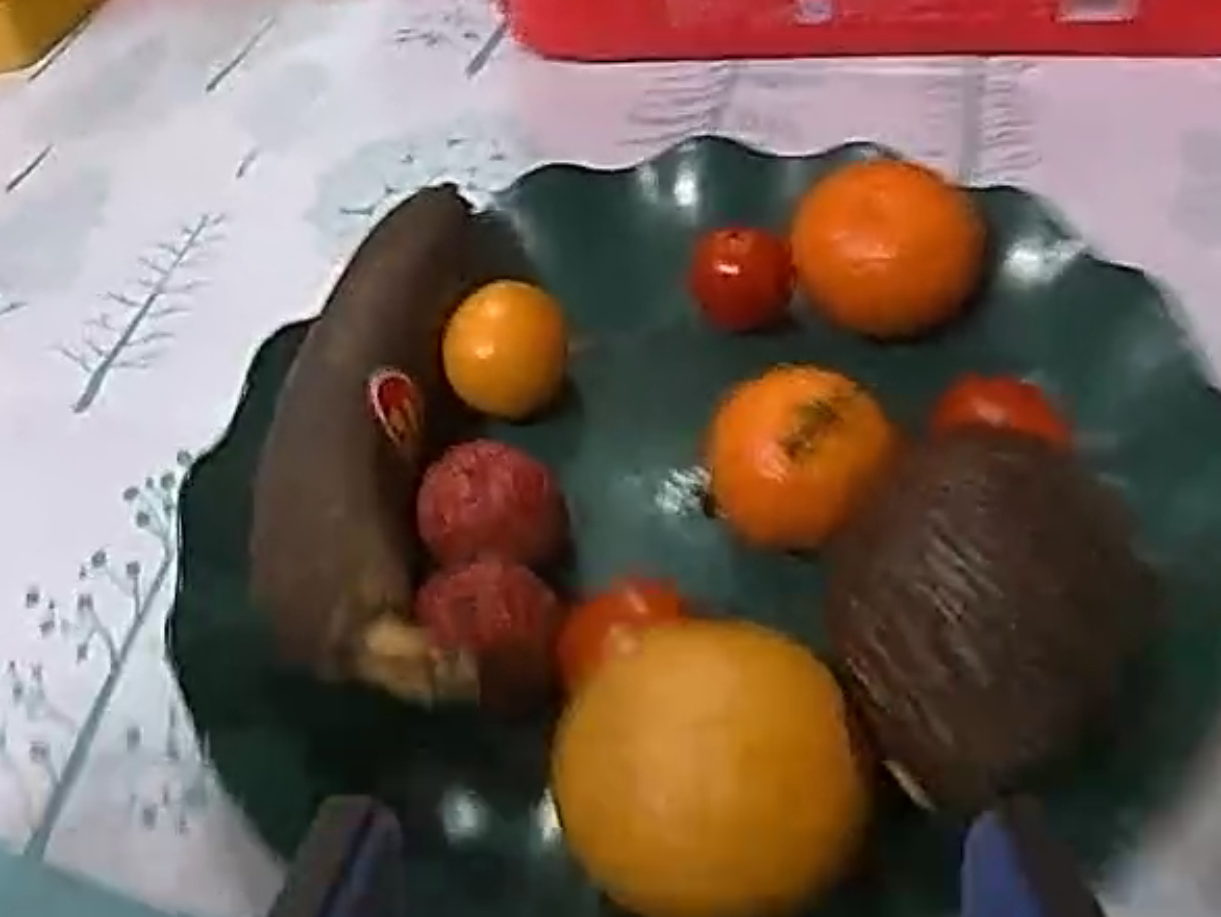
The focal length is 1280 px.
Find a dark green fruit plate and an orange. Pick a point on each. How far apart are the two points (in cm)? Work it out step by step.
Dark green fruit plate: pixel (496, 899), depth ~ 22.4 cm
Orange: pixel (890, 251), depth ~ 30.0 cm
Offset in the image plane ~ 15.7 cm
Depth offset = 30.0 - 22.4 = 7.6 cm
Total distance = sqrt(offset in the image plane**2 + depth offset**2) = sqrt(15.7**2 + 7.6**2) = 17.4 cm
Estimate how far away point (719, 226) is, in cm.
34.7
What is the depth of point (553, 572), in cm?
28.5
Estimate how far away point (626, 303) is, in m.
0.34
